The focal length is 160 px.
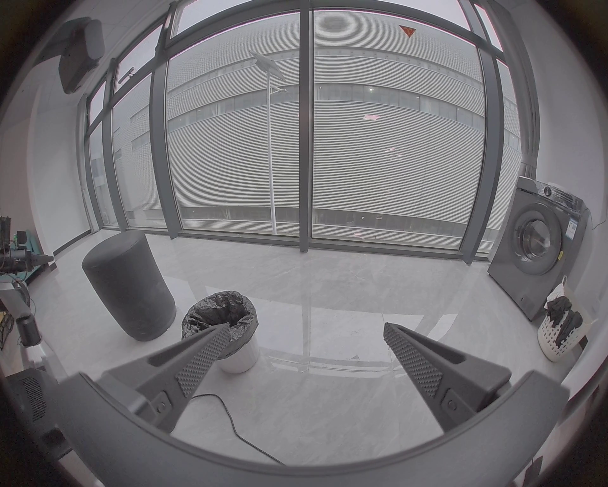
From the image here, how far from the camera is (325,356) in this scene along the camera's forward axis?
557 mm

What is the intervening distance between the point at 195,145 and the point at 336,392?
188.4cm

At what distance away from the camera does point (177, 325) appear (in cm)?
63.8

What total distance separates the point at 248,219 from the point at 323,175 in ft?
2.461

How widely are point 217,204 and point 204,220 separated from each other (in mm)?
268

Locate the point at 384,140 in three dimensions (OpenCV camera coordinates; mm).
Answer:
(548, -699, 922)

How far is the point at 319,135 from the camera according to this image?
99.4 centimetres

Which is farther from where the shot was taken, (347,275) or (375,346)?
(347,275)

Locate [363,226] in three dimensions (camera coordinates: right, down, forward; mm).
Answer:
(471, -142, 1246)

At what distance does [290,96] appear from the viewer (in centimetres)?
89.6

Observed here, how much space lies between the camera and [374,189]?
3.596 ft

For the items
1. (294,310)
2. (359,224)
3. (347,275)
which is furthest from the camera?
(359,224)

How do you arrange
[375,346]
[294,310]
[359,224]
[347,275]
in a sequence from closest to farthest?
[375,346]
[294,310]
[347,275]
[359,224]

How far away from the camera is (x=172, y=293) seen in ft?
2.709

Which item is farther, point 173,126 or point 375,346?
point 173,126

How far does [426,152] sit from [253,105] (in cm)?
129.0

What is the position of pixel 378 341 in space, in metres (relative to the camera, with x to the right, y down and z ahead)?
(0.320, 0.409, 0.596)

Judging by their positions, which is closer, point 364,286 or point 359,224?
point 364,286

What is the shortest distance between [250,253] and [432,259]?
1.487 m

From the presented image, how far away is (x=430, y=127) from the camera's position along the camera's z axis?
79.9cm

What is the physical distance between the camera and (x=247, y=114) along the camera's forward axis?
3.250ft

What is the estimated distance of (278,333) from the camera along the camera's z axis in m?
0.669

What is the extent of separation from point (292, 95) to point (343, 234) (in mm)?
1108
